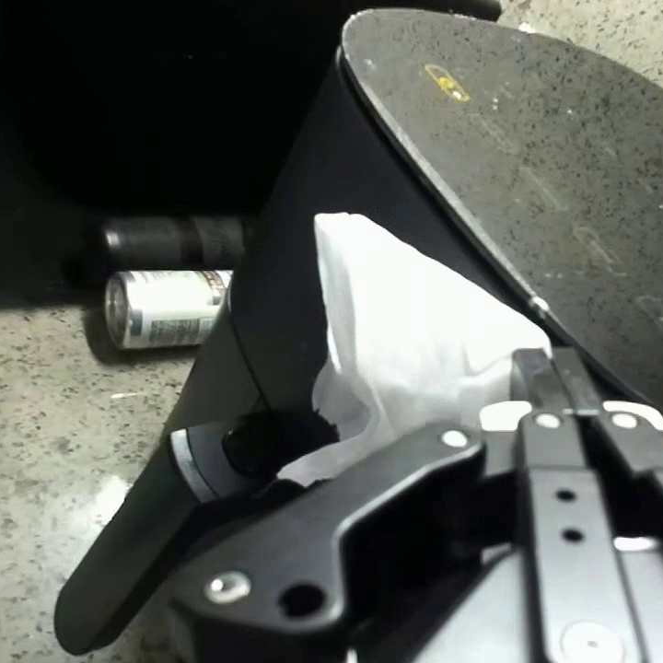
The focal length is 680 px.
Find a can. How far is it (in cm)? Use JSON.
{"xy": [161, 307], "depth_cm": 45.2}
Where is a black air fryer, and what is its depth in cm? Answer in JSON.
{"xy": [488, 136], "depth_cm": 25.4}
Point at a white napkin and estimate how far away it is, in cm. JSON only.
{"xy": [427, 337], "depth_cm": 16.9}
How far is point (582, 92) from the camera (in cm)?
33.6
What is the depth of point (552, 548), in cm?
8.3
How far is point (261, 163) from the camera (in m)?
0.504
